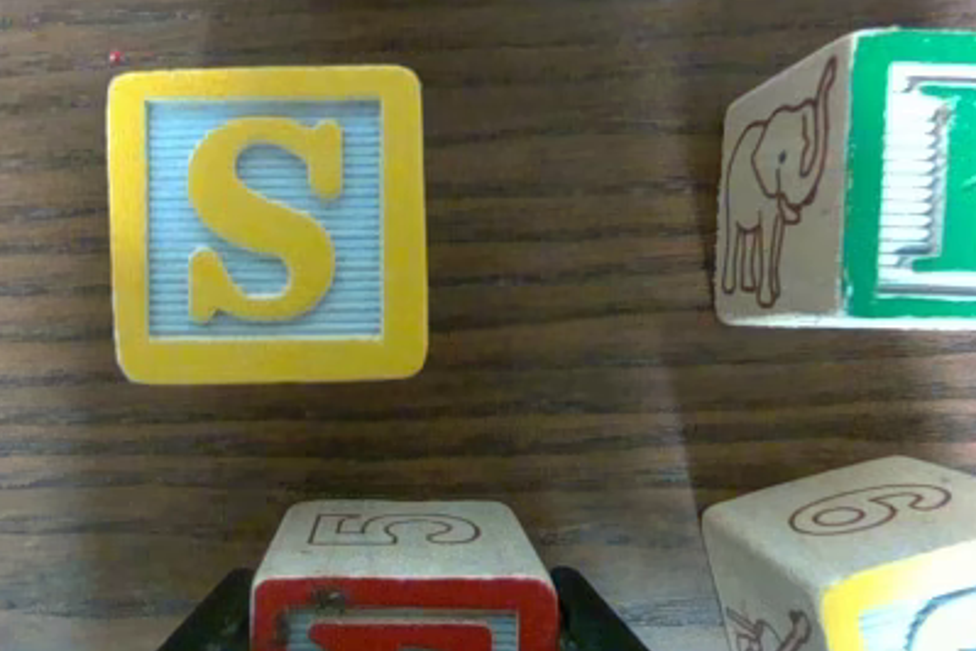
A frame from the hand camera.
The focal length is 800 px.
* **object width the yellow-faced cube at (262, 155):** 30 millimeters
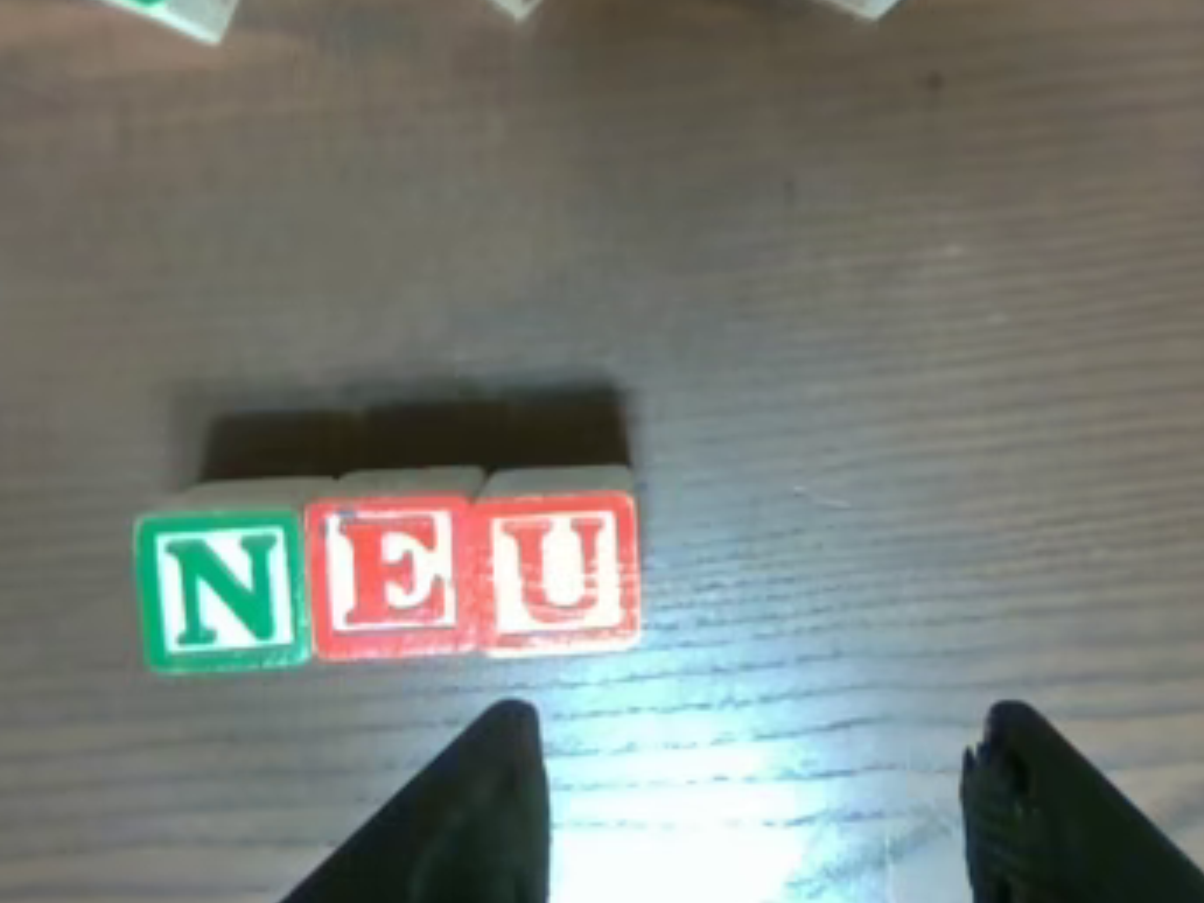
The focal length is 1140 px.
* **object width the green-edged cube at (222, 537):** 29 millimeters
